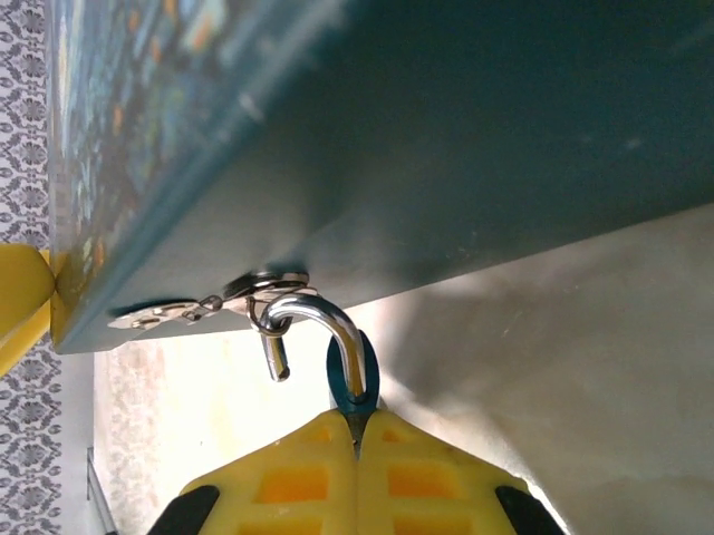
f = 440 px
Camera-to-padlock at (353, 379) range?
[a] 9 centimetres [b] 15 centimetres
a
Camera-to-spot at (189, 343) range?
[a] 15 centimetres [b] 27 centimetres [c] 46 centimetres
b
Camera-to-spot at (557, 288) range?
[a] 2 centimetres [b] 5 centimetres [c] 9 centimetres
c
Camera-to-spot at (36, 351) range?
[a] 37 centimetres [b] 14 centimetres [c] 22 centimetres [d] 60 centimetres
d
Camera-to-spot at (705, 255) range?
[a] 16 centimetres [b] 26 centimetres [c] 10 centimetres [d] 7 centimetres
d
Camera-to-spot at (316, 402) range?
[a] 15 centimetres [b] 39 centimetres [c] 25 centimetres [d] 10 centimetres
a
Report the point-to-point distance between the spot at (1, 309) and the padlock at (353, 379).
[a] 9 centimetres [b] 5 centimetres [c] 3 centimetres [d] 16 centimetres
a
